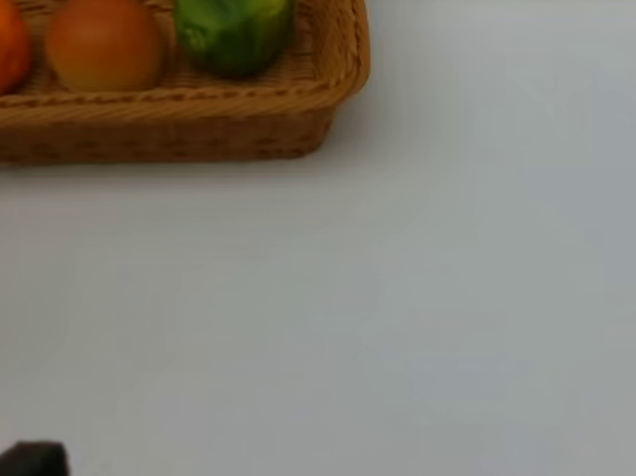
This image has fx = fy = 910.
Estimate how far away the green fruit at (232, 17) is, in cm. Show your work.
True size ≈ 6.6 cm
Edge pixels: (175, 17), (292, 17)
Size in the image = 292 - 175 = 117 px
Depth = focal length · true size / size in the image = 910 · 6.6 / 117 = 51.3 cm
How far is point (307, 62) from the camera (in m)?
0.573
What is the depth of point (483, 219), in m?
0.508
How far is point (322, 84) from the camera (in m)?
0.486
